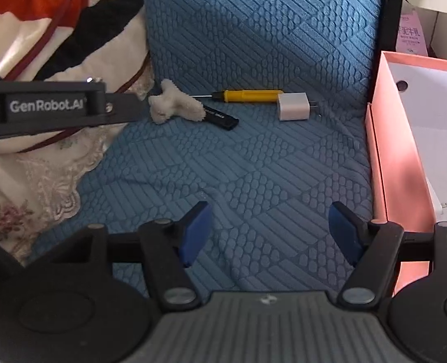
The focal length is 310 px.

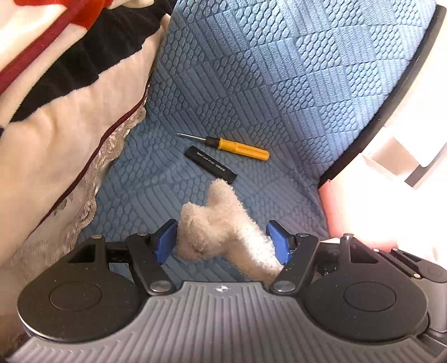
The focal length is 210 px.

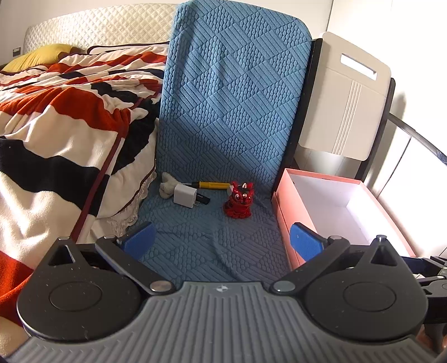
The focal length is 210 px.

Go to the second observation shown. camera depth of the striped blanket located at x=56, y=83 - 4.0 in
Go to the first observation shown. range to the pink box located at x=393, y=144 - 10.7 in
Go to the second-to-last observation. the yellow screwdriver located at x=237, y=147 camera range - 13.5 in
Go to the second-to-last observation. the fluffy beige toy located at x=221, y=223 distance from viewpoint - 5.4 in
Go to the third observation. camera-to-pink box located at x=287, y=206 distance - 19.9 in
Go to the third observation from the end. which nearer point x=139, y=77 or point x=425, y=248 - point x=425, y=248
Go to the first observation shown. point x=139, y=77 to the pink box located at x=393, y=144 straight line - 15.2 in
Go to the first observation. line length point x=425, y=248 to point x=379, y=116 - 12.0 in
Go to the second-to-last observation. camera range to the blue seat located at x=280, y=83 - 11.0 in
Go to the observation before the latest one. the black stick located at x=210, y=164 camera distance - 12.1 in
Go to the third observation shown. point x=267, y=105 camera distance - 20.1 in
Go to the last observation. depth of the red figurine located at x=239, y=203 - 20.0 in
